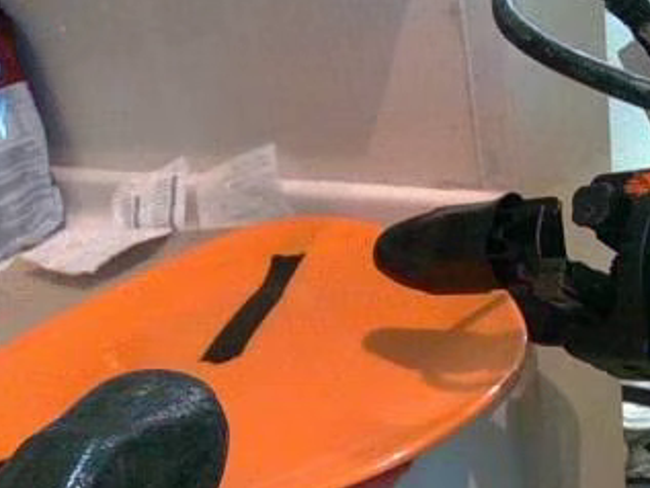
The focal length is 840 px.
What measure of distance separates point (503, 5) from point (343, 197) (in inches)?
9.12

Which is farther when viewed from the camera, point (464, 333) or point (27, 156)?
point (27, 156)

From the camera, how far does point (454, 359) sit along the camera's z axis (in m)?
0.293

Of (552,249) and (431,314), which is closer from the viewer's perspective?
(552,249)

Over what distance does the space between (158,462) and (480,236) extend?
19.1 centimetres

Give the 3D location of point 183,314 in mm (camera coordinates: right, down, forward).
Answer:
(-65, 34, 398)

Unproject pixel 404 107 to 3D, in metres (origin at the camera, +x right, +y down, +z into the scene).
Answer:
(0.038, -0.063, 0.395)

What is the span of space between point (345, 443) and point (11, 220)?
388 millimetres

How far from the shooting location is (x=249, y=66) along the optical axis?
0.457 meters

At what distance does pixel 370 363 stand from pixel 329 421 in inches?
1.42

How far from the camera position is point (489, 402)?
264 millimetres

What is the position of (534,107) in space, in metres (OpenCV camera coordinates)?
(0.094, -0.060, 0.373)

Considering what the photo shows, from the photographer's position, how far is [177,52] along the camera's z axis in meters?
0.492

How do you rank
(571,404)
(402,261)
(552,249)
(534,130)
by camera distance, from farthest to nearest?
(571,404) → (534,130) → (402,261) → (552,249)

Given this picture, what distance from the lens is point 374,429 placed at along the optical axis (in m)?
0.265

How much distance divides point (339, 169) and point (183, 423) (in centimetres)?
35.7

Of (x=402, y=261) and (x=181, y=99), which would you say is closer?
(x=402, y=261)

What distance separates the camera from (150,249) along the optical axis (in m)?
0.502

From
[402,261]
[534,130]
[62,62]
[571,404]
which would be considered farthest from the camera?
[62,62]

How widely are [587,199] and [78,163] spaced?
0.444 m

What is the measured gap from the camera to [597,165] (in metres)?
0.426

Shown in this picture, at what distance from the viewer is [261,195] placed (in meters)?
0.479

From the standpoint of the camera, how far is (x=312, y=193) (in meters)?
0.451
